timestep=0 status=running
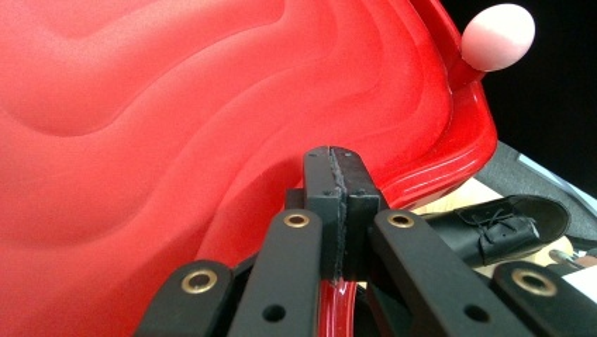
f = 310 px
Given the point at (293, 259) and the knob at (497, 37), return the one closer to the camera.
The point at (293, 259).

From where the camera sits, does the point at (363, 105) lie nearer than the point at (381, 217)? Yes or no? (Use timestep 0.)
No.

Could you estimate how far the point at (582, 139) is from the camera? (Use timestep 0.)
1180 millimeters.

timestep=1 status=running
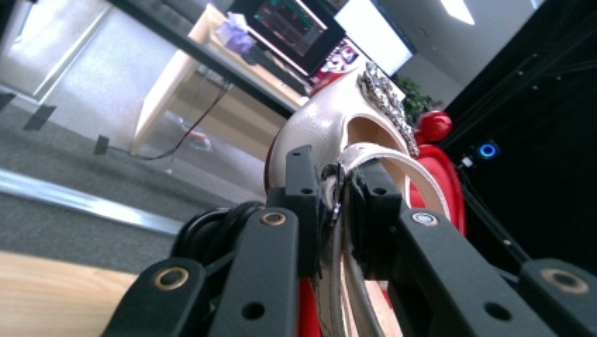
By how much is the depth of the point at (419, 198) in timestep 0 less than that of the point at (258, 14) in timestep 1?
1334 millimeters.

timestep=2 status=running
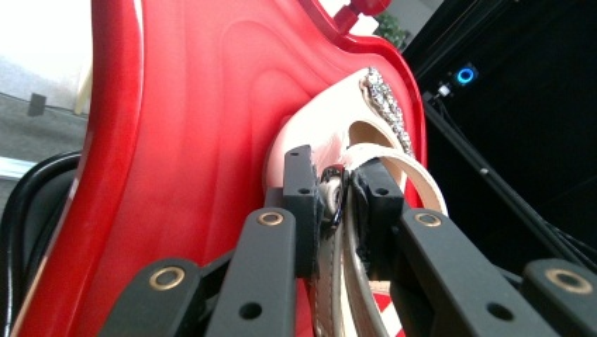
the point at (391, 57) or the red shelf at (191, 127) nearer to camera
The red shelf at (191, 127).

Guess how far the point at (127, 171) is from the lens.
104 millimeters.

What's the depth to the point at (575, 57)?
1012 millimeters.

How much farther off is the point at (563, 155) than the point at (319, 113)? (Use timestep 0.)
1131 millimeters.

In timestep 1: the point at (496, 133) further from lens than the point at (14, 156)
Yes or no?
Yes.

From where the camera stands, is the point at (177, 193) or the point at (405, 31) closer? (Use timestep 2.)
The point at (177, 193).

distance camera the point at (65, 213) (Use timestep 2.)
97 millimeters.

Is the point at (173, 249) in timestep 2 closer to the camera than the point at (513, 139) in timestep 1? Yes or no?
Yes.

